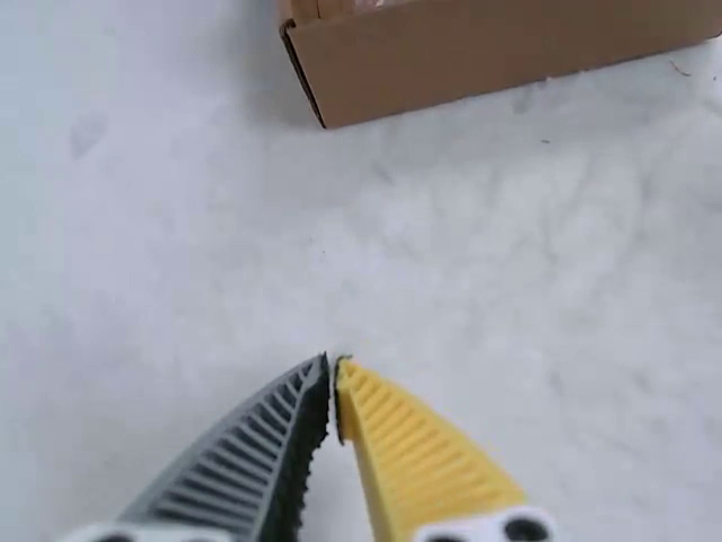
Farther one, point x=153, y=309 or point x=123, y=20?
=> point x=123, y=20
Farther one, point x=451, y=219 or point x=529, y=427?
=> point x=451, y=219
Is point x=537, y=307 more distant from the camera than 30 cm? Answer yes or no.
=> No.
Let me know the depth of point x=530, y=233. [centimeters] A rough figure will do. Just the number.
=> 20
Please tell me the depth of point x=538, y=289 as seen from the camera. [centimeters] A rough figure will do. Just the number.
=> 19
